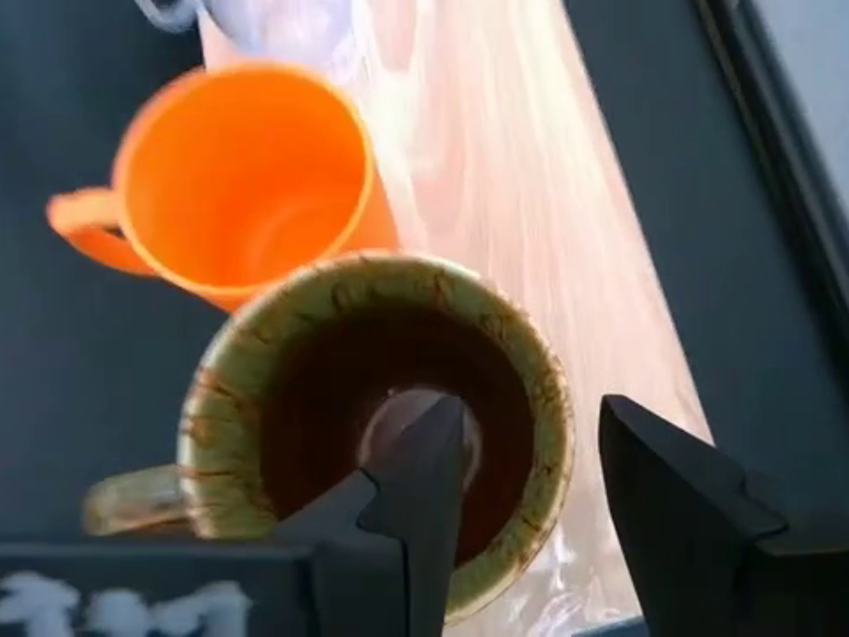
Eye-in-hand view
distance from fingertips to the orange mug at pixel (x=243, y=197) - 19.3 centimeters
